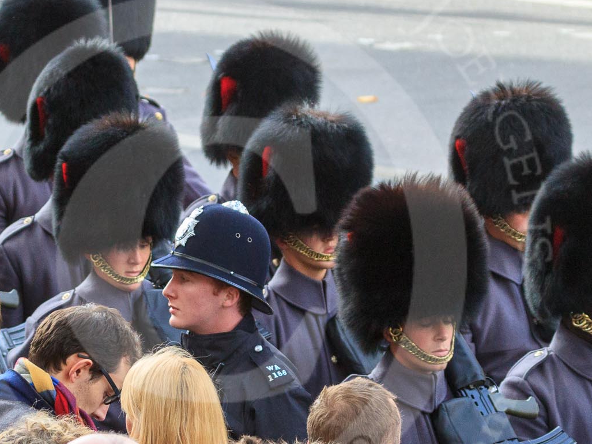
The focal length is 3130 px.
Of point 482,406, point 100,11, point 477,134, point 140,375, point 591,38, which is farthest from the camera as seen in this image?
point 591,38

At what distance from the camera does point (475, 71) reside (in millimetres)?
20703

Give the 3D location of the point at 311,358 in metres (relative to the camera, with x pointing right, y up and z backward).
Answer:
(0.04, -0.39, -8.95)

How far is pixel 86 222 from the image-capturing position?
9.56 m

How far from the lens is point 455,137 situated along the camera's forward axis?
10.9 m

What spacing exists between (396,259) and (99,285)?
1037 millimetres

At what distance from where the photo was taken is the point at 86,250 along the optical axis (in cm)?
948

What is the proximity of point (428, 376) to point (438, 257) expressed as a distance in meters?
0.66

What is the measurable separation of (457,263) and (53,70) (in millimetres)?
3208

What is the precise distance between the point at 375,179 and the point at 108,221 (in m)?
6.86

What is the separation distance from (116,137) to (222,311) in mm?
1769

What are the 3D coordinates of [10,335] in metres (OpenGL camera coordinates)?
(-0.82, -0.33, -8.94)

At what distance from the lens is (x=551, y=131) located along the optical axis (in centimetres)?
1073

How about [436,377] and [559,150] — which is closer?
[436,377]

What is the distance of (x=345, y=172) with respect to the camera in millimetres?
10130

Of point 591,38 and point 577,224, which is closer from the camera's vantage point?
point 577,224

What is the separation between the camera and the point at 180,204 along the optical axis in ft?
33.3

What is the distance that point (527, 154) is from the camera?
416 inches

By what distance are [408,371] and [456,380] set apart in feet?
0.61

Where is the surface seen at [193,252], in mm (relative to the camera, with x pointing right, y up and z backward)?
(-263, -80, -8089)

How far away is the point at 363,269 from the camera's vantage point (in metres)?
8.52

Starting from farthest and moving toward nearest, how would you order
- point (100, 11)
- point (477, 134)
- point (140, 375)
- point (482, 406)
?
point (100, 11)
point (477, 134)
point (482, 406)
point (140, 375)

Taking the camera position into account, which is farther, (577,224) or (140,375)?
(577,224)
